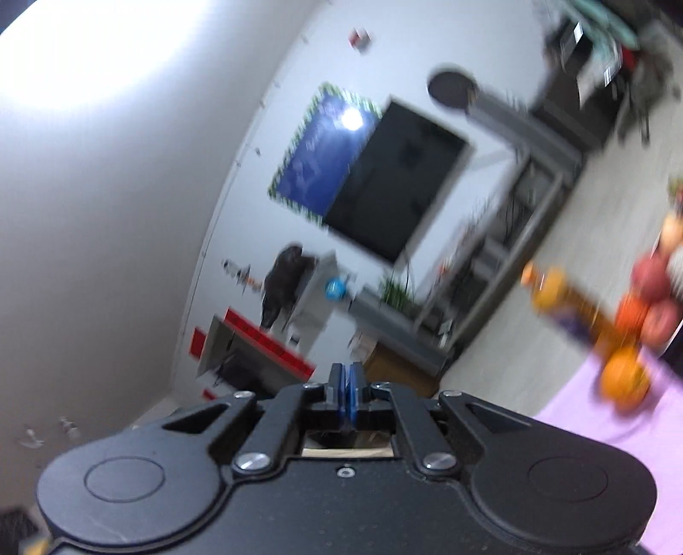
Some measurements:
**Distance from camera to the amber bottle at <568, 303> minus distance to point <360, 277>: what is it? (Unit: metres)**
-2.25

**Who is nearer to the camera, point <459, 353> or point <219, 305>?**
point <459, 353>

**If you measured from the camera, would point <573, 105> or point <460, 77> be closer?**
point <573, 105>

